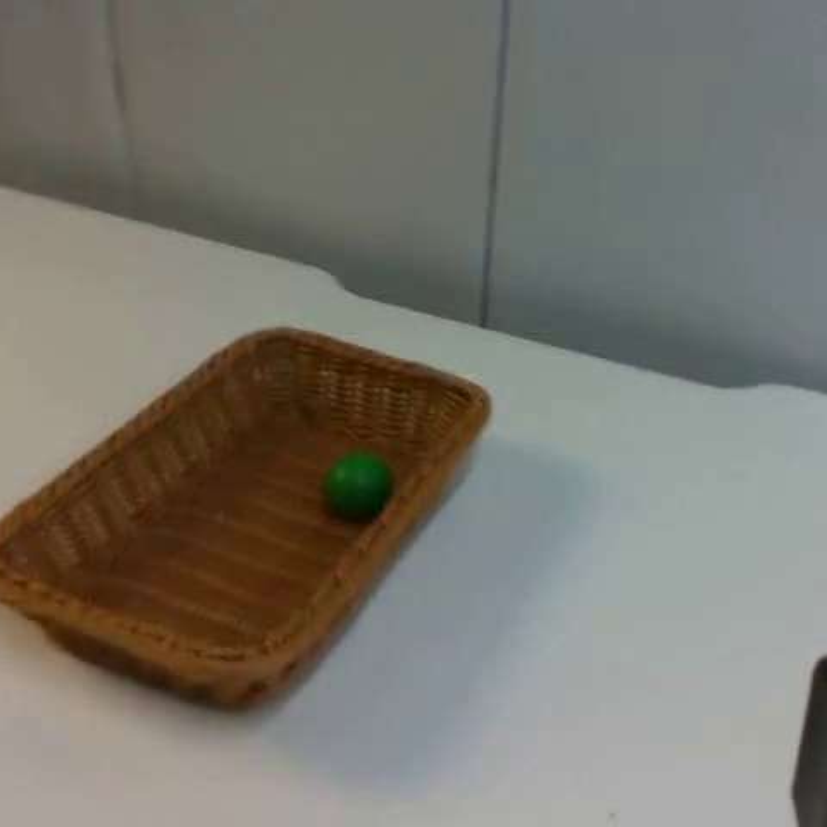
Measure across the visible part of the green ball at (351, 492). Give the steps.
Actual size ≈ 4.6 cm
Edges: (333, 511), (383, 461)
Size in pixels = √((383 − 333)² + (511 − 461)²) = 71 px
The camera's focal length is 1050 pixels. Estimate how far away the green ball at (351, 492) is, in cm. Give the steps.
Distance from the camera = focal length × actual size ÷ size in pixels = 1050 × 4.6 ÷ 71 = 68.0 cm
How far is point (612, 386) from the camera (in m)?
0.846
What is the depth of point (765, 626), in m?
0.636
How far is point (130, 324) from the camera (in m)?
0.868
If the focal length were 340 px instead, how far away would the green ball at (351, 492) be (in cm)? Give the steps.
Distance from the camera = focal length × actual size ÷ size in pixels = 340 × 4.6 ÷ 71 = 22.0 cm
